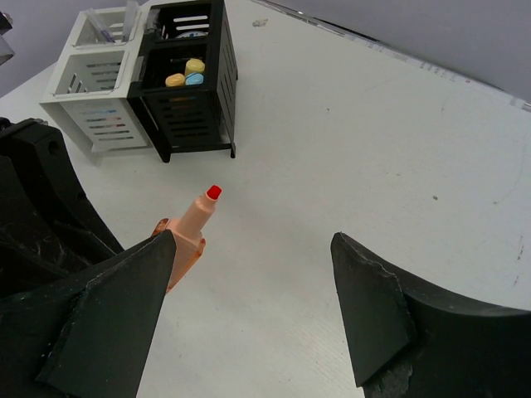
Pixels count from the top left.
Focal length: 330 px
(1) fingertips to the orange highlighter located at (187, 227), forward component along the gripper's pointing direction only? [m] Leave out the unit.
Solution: 0.009
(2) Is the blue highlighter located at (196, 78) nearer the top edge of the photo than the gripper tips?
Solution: yes
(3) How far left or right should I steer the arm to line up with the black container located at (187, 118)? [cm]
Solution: left by 9.7
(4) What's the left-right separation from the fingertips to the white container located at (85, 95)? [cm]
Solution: left by 20.9
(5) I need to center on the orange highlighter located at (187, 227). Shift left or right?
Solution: left
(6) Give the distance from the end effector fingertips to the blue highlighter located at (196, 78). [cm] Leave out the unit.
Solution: 29.3
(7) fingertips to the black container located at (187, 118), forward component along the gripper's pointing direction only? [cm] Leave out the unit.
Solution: 26.9
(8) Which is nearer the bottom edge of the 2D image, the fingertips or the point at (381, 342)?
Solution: the point at (381, 342)
